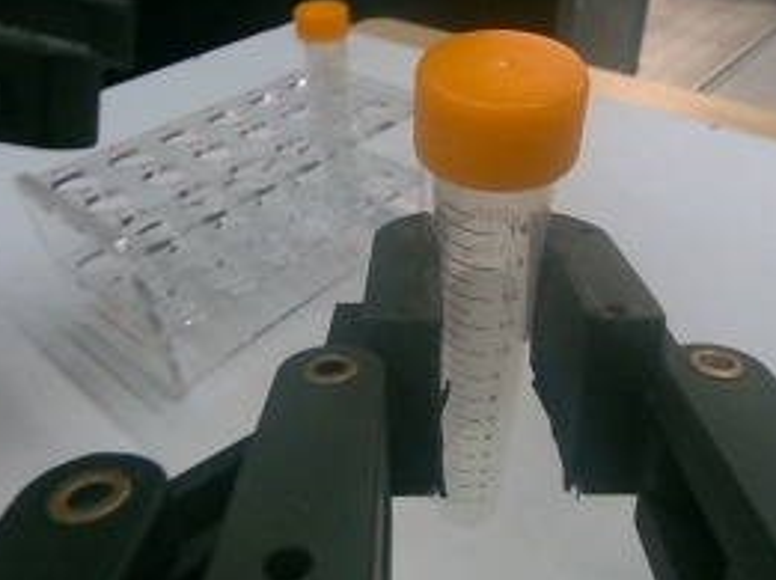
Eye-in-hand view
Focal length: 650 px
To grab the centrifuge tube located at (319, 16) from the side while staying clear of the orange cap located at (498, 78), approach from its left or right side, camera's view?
Left
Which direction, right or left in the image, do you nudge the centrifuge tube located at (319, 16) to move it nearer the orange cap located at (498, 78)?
Right
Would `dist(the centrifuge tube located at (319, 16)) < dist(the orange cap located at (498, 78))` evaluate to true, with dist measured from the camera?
No
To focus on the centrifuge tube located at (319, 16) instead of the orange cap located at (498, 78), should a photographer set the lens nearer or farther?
Farther
